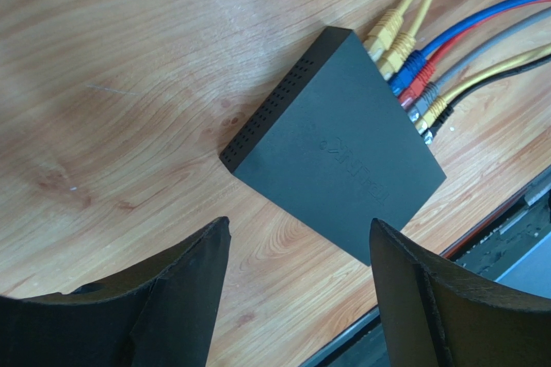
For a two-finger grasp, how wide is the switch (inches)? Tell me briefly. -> About 3.9 inches across.
